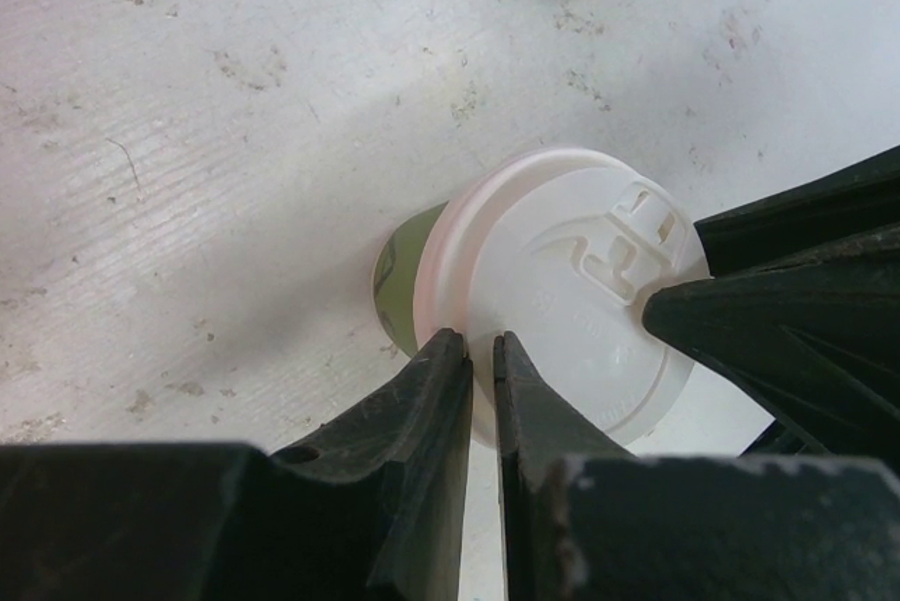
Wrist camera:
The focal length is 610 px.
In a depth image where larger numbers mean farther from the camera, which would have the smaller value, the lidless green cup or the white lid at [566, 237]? the white lid
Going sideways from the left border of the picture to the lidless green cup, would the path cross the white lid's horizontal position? no
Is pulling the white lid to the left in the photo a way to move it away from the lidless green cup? no
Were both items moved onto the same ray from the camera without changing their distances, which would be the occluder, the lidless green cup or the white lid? the white lid
